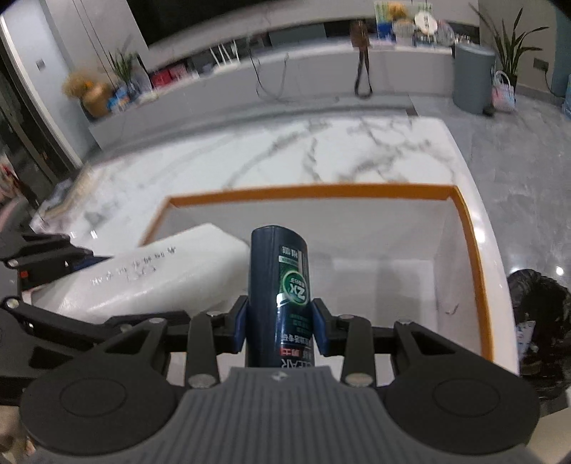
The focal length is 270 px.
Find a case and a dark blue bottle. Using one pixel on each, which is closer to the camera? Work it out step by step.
Case: at (157, 271), depth ≈ 15.2 cm
Dark blue bottle: at (280, 285), depth ≈ 12.6 cm
Compare the depths: 12.6 < 15.2
Answer: dark blue bottle
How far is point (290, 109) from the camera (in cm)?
151.5
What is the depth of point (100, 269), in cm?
14.3
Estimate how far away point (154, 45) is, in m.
1.475
